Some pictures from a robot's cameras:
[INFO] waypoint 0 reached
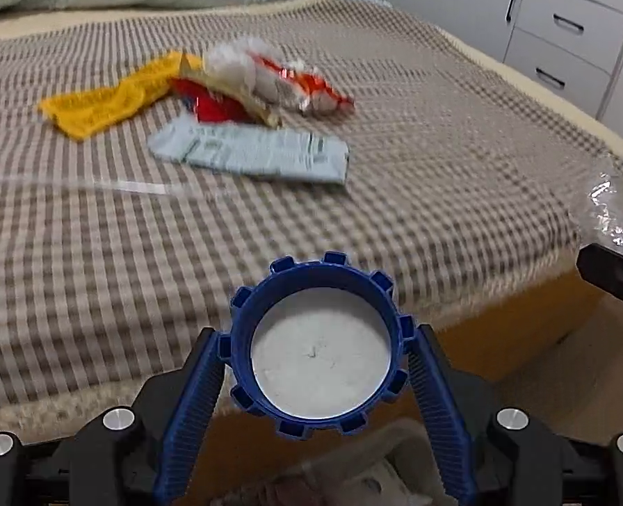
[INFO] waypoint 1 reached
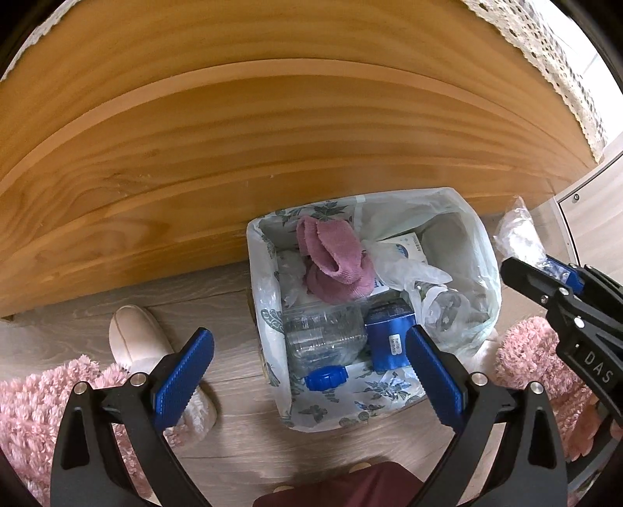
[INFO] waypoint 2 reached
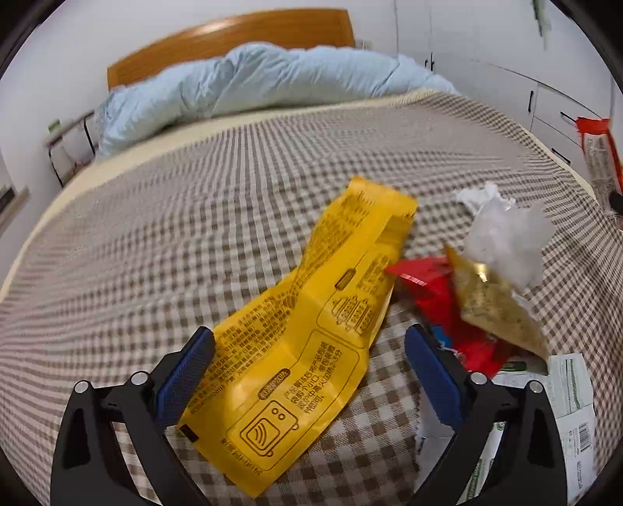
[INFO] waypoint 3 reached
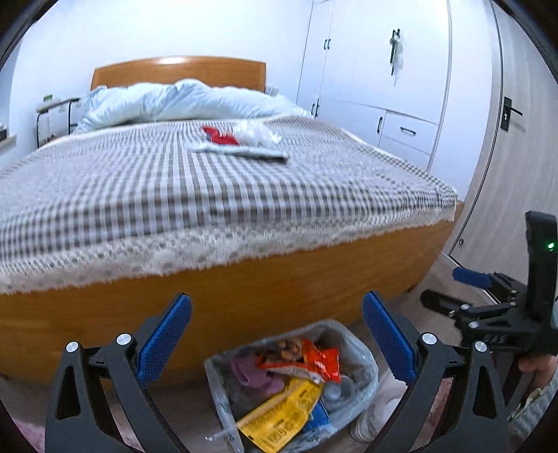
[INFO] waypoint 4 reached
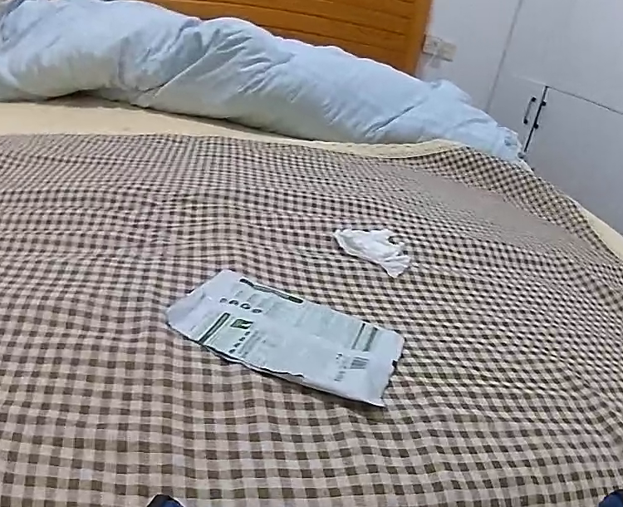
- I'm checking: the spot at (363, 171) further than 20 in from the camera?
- yes
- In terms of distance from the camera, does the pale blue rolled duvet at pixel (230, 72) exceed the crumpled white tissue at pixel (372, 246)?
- yes
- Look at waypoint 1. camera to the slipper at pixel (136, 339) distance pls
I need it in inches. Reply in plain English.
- The depth is 10.7 in.
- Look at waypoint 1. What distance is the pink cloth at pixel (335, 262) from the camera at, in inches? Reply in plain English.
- Around 7.8 in.
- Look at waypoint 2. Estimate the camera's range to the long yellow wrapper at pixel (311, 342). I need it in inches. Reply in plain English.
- That's 4.5 in.
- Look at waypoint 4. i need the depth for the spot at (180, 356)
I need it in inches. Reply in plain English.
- Its depth is about 13.2 in.
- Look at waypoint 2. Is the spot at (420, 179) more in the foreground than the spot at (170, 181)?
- yes
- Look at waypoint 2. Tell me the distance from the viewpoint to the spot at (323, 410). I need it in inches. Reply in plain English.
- I'd say 3.8 in.
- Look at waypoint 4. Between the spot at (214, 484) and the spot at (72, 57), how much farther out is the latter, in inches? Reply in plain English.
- Around 33.8 in, I think.
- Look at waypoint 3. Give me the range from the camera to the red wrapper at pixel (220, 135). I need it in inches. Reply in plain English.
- Somewhere near 14.9 in.
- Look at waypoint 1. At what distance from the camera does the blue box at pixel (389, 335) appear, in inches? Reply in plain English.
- It's 9.8 in away.
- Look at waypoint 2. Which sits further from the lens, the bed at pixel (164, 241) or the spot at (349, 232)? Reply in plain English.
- the bed at pixel (164, 241)
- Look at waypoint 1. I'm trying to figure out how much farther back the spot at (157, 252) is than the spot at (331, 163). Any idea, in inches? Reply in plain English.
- Just about 2.4 in.
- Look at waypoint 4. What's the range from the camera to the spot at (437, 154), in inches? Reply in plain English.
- Somewhere near 40.3 in.
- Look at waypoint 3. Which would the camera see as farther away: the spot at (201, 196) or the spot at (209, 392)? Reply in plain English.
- Probably the spot at (209, 392).
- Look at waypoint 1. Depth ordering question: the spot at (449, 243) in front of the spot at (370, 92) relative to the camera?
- no
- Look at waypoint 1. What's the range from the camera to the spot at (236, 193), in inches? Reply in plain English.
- Roughly 6.7 in from the viewpoint.
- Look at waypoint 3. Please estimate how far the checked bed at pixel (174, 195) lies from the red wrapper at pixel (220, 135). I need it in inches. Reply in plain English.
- approx 10.0 in
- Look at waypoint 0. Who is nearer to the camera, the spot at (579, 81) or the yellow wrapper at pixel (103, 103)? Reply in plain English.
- The yellow wrapper at pixel (103, 103).
